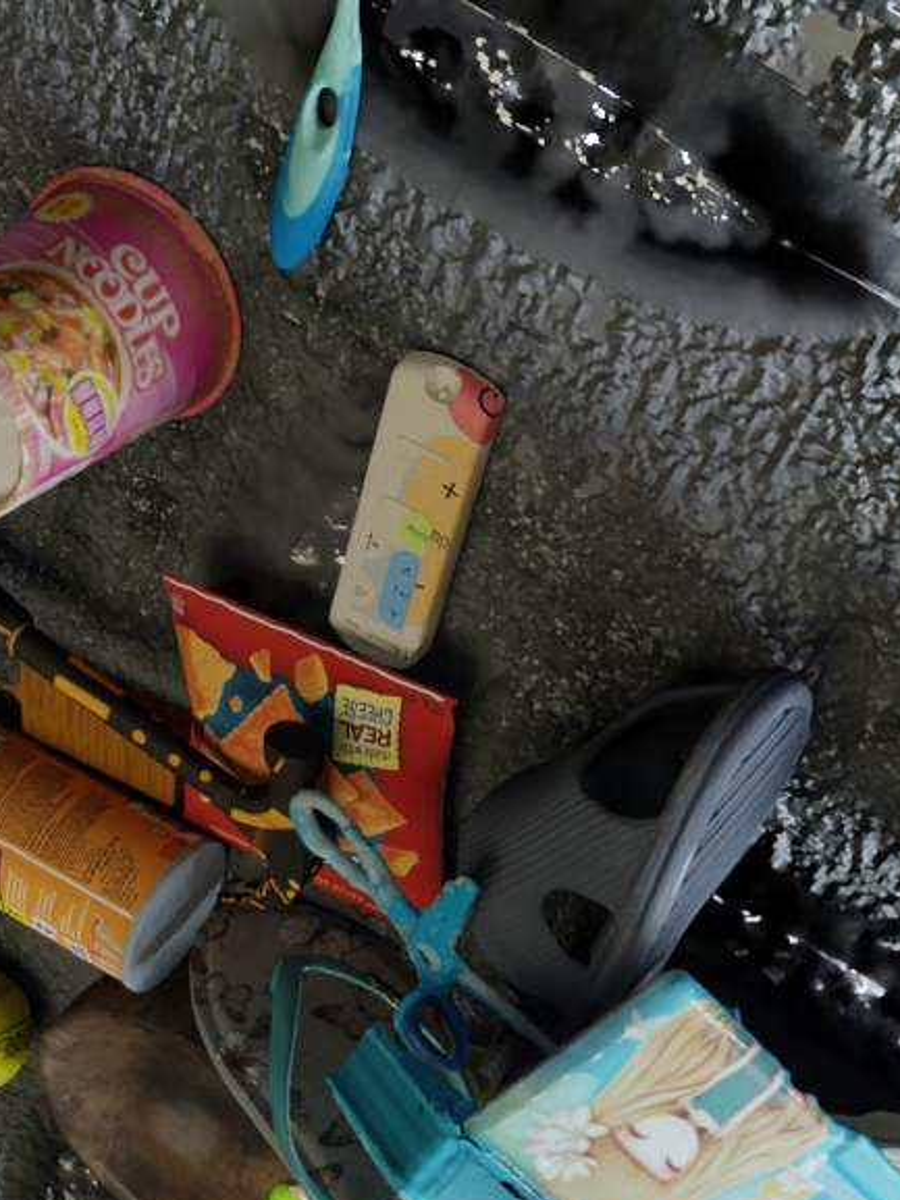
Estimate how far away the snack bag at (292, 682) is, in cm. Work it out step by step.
Edges: (167, 577), (428, 902)
Real size ≈ 16.5 cm
Size in the image = √((428 - 167)² + (902 - 577)²) = 417 px
Focal length ≈ 1910 px
Distance = focal length × real size / size in the image = 1910 × 16.5 / 417 = 75.6 cm
